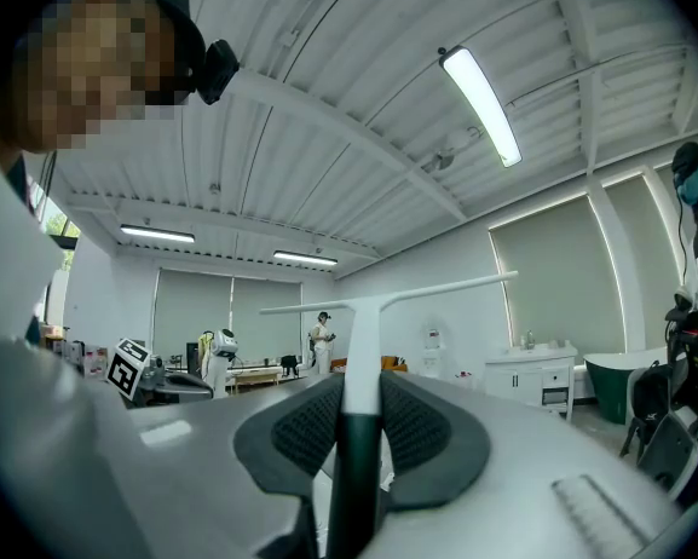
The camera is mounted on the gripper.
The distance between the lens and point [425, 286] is 323.1cm.
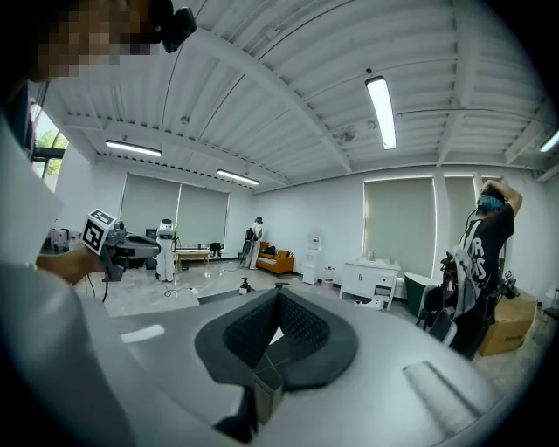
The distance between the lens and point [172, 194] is 365.4cm.
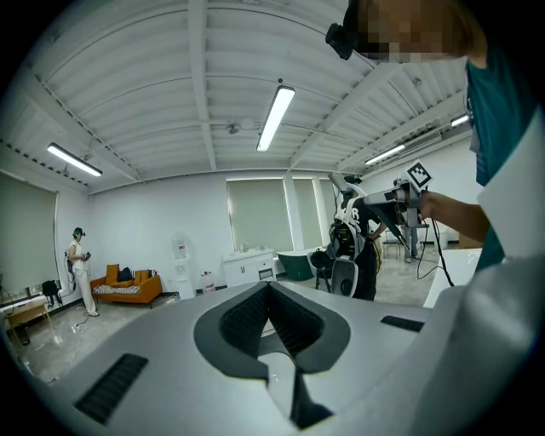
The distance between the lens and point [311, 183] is 398.6cm.
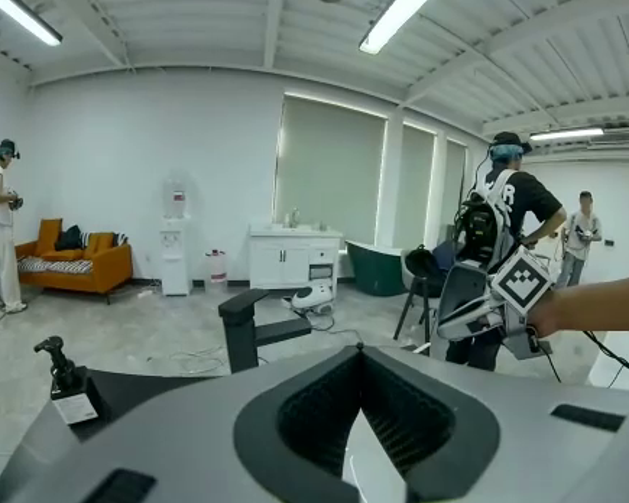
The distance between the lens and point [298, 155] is 288.5cm.
